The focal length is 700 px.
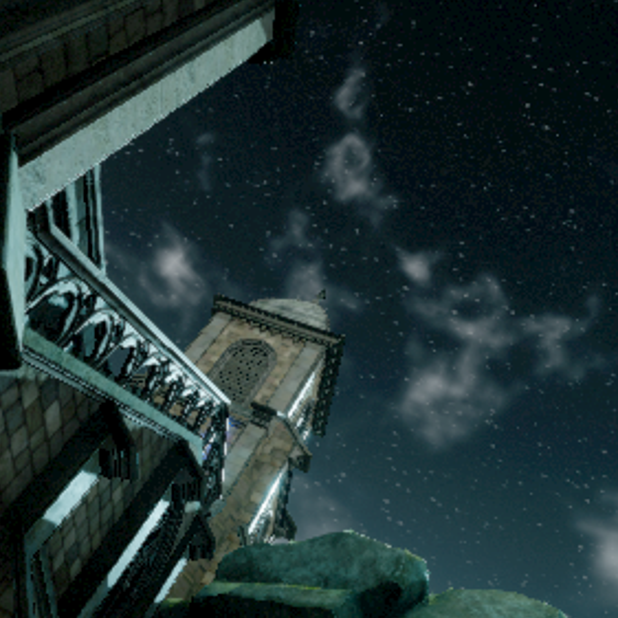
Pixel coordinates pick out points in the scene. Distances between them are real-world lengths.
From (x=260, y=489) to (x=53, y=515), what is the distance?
47.8 feet

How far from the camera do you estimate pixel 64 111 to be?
578 centimetres

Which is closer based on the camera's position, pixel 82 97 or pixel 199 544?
pixel 82 97

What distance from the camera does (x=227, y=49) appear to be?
26.5 feet

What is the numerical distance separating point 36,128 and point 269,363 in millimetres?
22812

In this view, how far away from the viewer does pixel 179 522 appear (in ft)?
49.1

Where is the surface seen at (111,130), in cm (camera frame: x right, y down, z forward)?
(-183, -160, 624)

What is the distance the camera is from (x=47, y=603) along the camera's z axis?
9292 mm

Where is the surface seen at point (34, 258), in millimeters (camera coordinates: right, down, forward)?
(-2990, -539, 7209)

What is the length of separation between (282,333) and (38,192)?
24.0 metres

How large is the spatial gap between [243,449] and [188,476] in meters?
10.1

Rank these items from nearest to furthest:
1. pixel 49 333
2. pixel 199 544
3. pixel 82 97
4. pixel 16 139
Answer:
pixel 16 139
pixel 82 97
pixel 49 333
pixel 199 544

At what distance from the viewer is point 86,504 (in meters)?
10.6

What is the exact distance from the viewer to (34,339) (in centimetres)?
743

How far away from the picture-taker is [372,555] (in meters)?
13.1

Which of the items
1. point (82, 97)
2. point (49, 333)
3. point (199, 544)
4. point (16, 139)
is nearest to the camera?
point (16, 139)

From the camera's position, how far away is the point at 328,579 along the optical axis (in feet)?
43.1

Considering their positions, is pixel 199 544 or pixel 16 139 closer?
pixel 16 139

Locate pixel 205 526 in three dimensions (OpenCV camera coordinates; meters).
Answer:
(-2.47, 5.05, 15.81)

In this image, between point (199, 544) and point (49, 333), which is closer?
point (49, 333)

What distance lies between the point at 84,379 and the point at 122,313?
112 centimetres

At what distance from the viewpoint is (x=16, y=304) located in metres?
4.17

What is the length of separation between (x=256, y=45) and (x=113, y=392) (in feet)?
16.4
